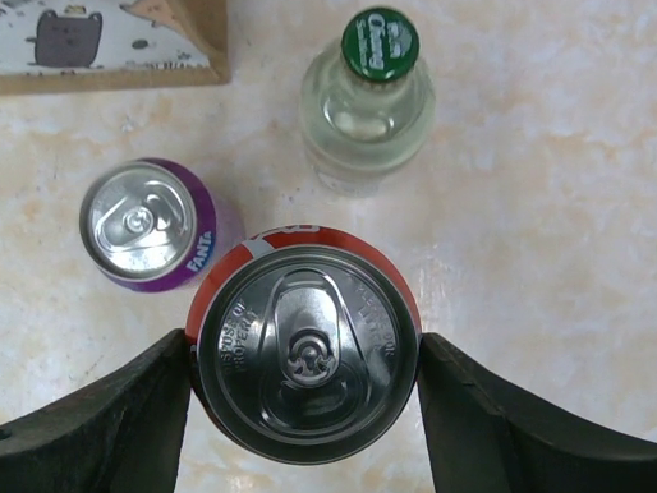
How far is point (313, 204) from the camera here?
13.41 inches

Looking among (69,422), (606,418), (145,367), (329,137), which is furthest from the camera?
(606,418)

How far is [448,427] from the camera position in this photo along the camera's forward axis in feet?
0.369

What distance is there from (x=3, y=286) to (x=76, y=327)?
5.8 centimetres

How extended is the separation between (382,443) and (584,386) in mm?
143

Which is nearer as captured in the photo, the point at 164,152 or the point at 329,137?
the point at 329,137

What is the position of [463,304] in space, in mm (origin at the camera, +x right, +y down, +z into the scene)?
(91, 39, 337)

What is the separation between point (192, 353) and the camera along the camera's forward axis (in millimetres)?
129

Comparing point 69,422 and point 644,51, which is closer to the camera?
point 69,422

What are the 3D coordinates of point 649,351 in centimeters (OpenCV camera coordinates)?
(21.9, 7.2, 33.6)

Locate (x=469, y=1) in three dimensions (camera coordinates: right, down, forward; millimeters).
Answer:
(96, -166, 348)

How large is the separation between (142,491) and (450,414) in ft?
0.218

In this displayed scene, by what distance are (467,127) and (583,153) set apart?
0.266 ft

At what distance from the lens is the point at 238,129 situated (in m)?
0.343

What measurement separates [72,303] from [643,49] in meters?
0.425

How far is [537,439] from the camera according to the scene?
71mm

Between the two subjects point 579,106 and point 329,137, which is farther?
point 579,106

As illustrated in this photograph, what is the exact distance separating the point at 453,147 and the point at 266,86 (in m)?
0.133

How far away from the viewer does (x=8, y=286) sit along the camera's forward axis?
0.336 metres

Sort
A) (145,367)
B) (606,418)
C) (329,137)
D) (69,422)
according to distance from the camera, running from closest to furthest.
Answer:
(69,422) → (145,367) → (329,137) → (606,418)

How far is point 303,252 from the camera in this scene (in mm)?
124

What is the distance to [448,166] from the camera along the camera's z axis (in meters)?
0.342

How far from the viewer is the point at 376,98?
7.67 inches
